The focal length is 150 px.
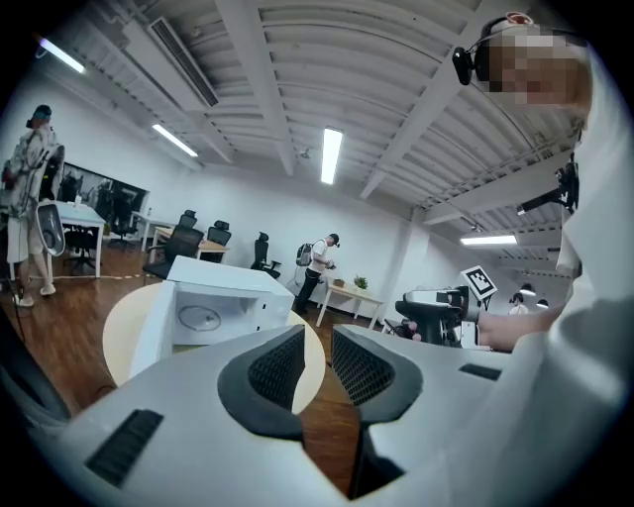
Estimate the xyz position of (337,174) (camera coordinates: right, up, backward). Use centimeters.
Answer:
(45.6, 174.7, -311.2)

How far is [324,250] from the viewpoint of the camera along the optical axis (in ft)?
8.035

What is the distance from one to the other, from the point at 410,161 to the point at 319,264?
2.181 metres

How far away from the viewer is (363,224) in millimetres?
3217

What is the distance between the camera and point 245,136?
240.5 cm

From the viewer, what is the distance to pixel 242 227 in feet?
10.541

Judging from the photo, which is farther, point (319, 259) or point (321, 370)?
point (319, 259)

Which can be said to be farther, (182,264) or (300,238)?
(300,238)

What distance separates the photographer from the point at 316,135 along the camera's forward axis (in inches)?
80.81

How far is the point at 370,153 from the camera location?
6.885 ft

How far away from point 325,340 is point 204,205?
4037mm

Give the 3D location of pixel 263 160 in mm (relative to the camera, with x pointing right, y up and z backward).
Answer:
(-1287, 2201, -3144)

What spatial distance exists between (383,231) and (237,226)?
3.370 meters

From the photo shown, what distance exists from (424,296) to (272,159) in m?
3.904

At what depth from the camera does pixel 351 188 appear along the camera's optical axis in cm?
317.7

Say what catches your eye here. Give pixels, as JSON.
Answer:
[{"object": "thin ring", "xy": [203, 317]}]

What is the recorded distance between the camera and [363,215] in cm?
320.8
